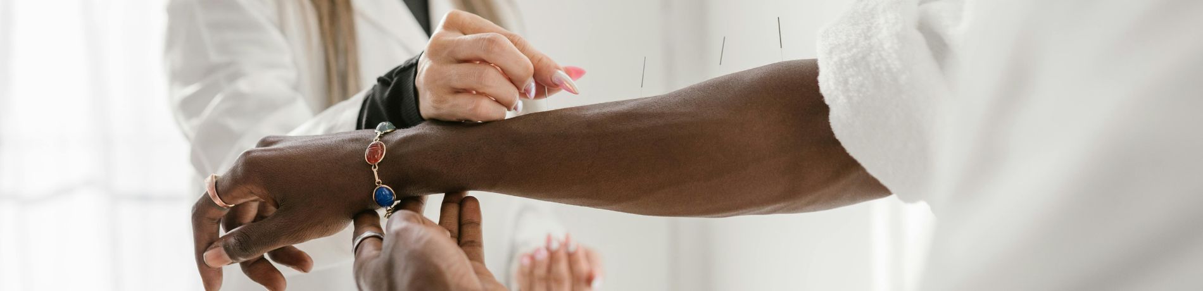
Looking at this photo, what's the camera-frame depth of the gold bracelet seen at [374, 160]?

62.5 cm.

